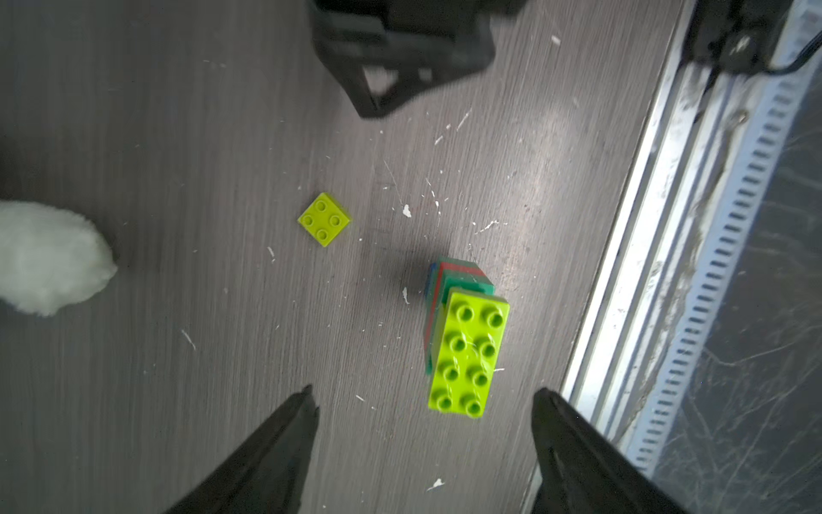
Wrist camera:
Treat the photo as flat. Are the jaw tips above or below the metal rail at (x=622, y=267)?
Below.
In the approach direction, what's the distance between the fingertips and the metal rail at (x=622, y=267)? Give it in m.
0.175 metres.
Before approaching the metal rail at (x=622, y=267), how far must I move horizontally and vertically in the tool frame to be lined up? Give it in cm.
Right 19.5 centimetres, down 5.2 centimetres.
